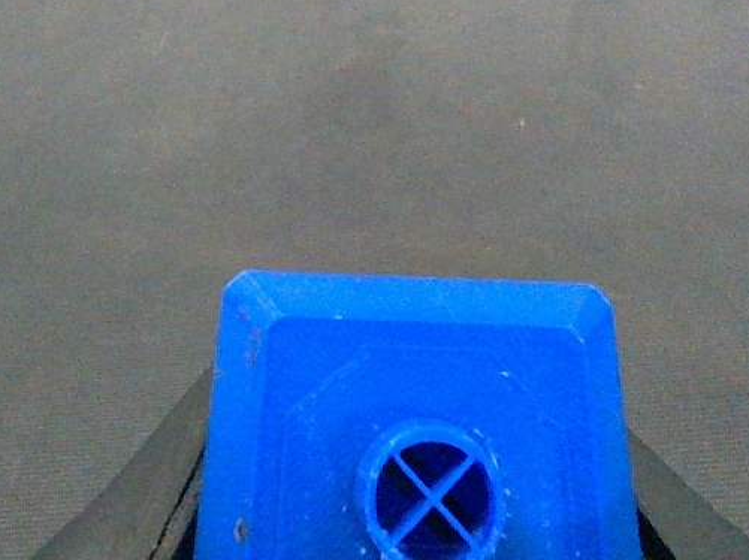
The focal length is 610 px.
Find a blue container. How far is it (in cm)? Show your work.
Location: (399, 418)
Edge pixels: (211, 415), (621, 415)
Size in the image = 621 − 211 = 410 px
Real size ≈ 4.5 cm
Depth = focal length × real size / size in the image = 610 × 4.5 / 410 = 6.7 cm
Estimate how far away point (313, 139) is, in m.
0.462
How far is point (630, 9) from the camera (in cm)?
56.1
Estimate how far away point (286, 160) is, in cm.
44.7
